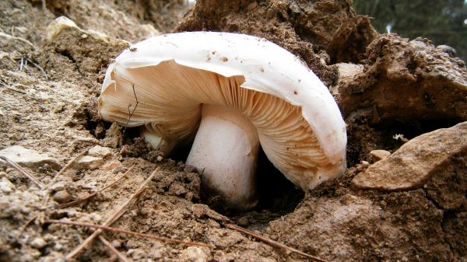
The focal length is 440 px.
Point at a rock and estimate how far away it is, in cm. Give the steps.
Location: (81, 45)
Edges: (47, 32), (115, 54)
Size in the image = sqrt((115 - 47)^2 + (54 - 32)^2) = 71 px
Real size: about 4.4 cm
Distance from the camera = focal length * real size / size in the image = 440 * 4.4 / 71 = 27.3 cm
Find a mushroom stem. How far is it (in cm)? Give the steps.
Location: (226, 156)
Edges: (215, 106), (238, 209)
Size in the image = sqrt((238 - 215)^2 + (209 - 106)^2) = 106 px
Real size: about 5.0 cm
Distance from the camera = focal length * real size / size in the image = 440 * 5.0 / 106 = 20.8 cm
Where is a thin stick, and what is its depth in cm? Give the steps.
Location: (129, 233)
Edges: (45, 221), (213, 246)
Size in the image = sqrt((213 - 45)^2 + (246 - 221)^2) = 170 px
Real size: about 5.7 cm
Distance from the camera = focal length * real size / size in the image = 440 * 5.7 / 170 = 14.8 cm
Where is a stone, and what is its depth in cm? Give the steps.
Location: (89, 162)
Edges: (73, 165), (103, 161)
Size in the image = sqrt((103 - 73)^2 + (165 - 161)^2) = 30 px
Real size: about 1.2 cm
Distance from the camera = focal length * real size / size in the image = 440 * 1.2 / 30 = 17.6 cm
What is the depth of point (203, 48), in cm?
16.4
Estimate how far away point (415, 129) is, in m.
0.21
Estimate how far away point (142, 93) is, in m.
0.19
